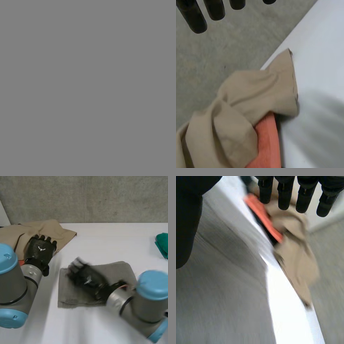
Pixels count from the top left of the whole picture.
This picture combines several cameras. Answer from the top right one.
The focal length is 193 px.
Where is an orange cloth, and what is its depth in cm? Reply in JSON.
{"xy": [264, 153], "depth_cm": 29.1}
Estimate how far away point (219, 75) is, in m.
0.661
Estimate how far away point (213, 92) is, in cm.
66.5
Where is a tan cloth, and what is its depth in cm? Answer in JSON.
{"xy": [240, 123], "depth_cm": 29.9}
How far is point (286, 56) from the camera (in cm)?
50.5
